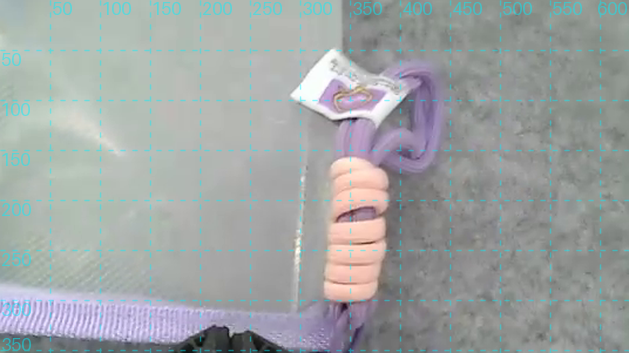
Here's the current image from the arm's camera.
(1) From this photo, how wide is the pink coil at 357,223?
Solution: Approx. 1.8 centimeters.
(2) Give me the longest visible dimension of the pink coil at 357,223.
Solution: Approx. 4.8 centimeters.
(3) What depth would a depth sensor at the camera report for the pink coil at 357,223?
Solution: Approx. 16.5 centimeters.
